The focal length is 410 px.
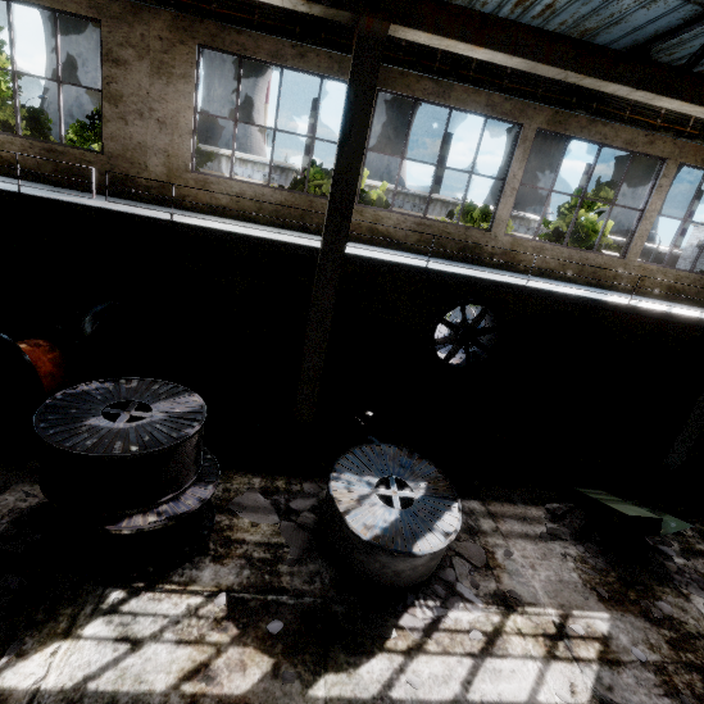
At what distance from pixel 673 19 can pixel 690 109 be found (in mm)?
2096

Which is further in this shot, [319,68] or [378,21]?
[319,68]

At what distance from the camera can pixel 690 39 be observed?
29.3ft

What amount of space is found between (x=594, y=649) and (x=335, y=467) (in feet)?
14.1

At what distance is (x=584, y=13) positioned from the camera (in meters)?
8.72

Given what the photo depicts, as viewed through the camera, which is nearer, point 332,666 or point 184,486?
point 332,666

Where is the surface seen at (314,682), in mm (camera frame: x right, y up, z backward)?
(-424, -3700, -4538)

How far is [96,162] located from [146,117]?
1605 mm

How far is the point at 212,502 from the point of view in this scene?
21.9ft

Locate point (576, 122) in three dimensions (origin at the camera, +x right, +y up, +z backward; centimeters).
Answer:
(556, 569, -1042)

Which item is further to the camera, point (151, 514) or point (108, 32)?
point (108, 32)

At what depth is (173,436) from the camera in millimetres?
5262

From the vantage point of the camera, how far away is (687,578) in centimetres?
738

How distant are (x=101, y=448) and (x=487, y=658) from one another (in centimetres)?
546

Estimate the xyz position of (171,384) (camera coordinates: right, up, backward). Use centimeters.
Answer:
(-293, -52, -653)

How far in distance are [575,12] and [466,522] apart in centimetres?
1057

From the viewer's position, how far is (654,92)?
751cm

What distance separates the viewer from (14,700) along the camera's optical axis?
12.6ft

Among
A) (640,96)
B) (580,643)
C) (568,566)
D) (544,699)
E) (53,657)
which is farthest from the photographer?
(640,96)

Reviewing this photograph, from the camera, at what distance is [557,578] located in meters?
6.74

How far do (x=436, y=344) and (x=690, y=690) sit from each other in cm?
837

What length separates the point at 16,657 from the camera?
4150mm

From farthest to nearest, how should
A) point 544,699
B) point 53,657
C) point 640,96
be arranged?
1. point 640,96
2. point 544,699
3. point 53,657
